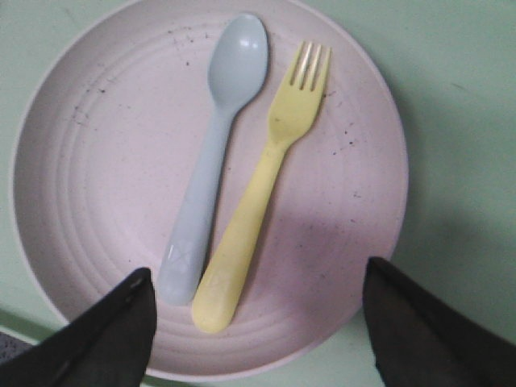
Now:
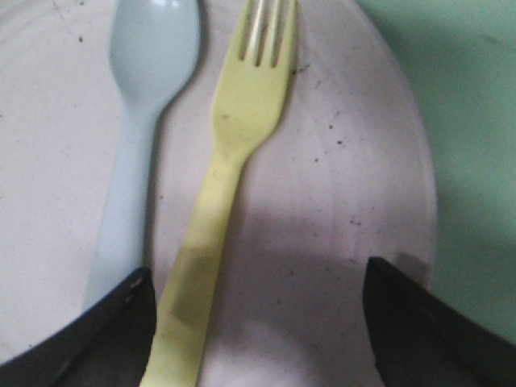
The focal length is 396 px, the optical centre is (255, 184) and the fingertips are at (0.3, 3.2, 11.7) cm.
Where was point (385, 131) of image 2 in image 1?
[381, 136]
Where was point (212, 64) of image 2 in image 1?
[271, 86]
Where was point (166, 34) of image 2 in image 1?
[245, 64]
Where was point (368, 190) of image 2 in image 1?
[367, 175]
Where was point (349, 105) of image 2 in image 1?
[359, 119]
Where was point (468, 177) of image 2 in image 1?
[436, 176]
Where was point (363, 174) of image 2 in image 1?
[364, 164]
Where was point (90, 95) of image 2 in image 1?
[190, 99]
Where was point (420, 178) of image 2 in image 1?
[400, 168]
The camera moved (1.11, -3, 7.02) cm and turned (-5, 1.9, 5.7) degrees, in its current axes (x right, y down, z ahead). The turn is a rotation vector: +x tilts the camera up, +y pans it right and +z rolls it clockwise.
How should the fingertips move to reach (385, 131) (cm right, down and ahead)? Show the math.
In image 1: (381, 136)
Lens distortion: small
With the camera's turn undone = (381, 136) rotated by (5, -1.9, -5.7) degrees = (361, 89)
Parallax in y = 89 - 131 = -42 px
Pixels from centre = 89 - 184 = -95 px
Depth = (focal length · move down - pixels from centre · move ahead) / parallax = (396 · (-3) - (-95) · 7.02) / (-42) = (-1188 - (-666.9)) / (-42) = -521.1 / (-42) = 12.4 cm
Right of the camera = (x - centre x) · depth / focal length = (385 - 255) · 12.4 / 396 = 4.1 cm
Down from the camera = (y - centre y) · depth / focal length = (131 - 184) · 12.4 / 396 = -1.7 cm
Offset = (right, down, depth) - fingertips = (4.1, -1.7, 12.4) - (0.3, 3.2, 11.7) = (3.8, -4.9, 0.7) cm
If I closed now, would that point be between the fingertips? no
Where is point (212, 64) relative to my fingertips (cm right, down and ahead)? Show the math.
In image 1: (271, 86)
Lens distortion: small
With the camera's turn undone = (271, 86) rotated by (5, -1.9, -5.7) degrees = (246, 48)
Parallax in x = 246 - 212 = 34 px
Pixels from centre = 246 - 255 = -9 px
Depth = (focal length · move right - pixels from centre · move ahead) / parallax = (396 · 1.11 - (-9) · 7.02) / 34 = (439.56 - (-63.18)) / 34 = 502.74 / 34 = 14.8 cm
Right of the camera = (x - centre x) · depth / focal length = (212 - 255) · 14.8 / 396 = -1.6 cm
Down from the camera = (y - centre y) · depth / focal length = (64 - 184) · 14.8 / 396 = -4.5 cm
Offset = (right, down, depth) - fingertips = (-1.6, -4.5, 14.8) - (0.3, 3.2, 11.7) = (-1.9, -7.7, 3.1) cm
If I closed now, would that point be between the fingertips? no
